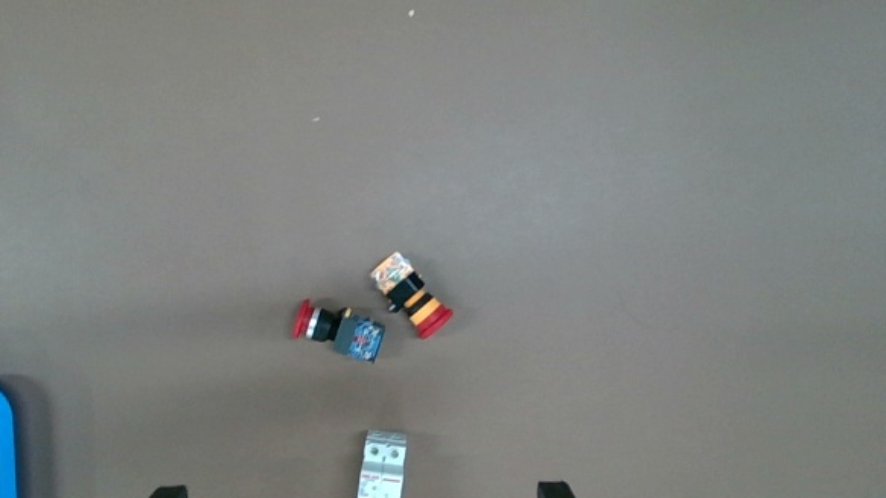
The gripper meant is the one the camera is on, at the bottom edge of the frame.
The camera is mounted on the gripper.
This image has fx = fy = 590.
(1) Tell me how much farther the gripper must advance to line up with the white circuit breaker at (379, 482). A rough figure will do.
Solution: Approximately 31 centimeters
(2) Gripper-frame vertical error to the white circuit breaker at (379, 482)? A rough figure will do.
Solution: 15 centimeters down
